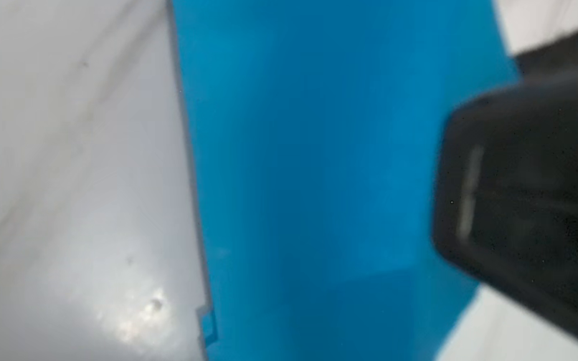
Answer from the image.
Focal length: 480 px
how far apart the spot at 82,284 and the spot at 98,113
Use mm. 25
how far apart the spot at 188,33 and the spot at 76,259
Use mm. 37
how far apart the spot at 42,244 and the spot at 19,112
Use mm. 18
Tell me the distance from the viewpoint to the spot at 121,294. Use mm. 78
quick q: the spot at 98,113 under 100 millimetres from the cam? yes
